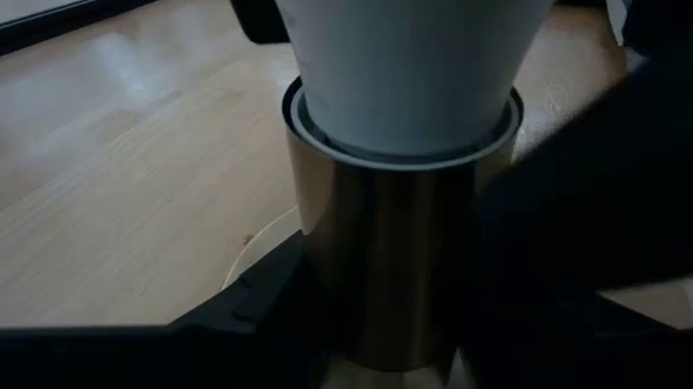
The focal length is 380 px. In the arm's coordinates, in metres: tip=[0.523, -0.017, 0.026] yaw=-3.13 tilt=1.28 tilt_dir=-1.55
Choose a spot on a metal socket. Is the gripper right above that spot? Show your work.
Metal socket: pixel (385, 273)
Going straight down, the gripper lands at: (384, 307)
Gap right in the image ≈ -0.003 m
Gap up in the image ≈ -0.028 m (measured parallel to the ground, though from here the point appears above the landing spot)
Image right, in the arm's axes = (cos(yaw), sin(yaw)) = (cos(-3.13), sin(-3.13)) = (-1.000, -0.012)
Image up, in the arm's axes = (-sin(yaw), cos(yaw)) = (0.012, -1.000)
Move = gap right * image right + gap up * image up = -0.003 * (-1.000, -0.012) + (-0.028) * (0.012, -1.000) = (0.003, 0.028) m
Target = tip + move = (0.523, -0.017) + (0.003, 0.028) = (0.526, 0.011) m
Distance to move = sqrt(0.003^2 + 0.028^2) = 0.028 m
Lined up (within 0.02 m)? 0.028 >= 0.02, so no
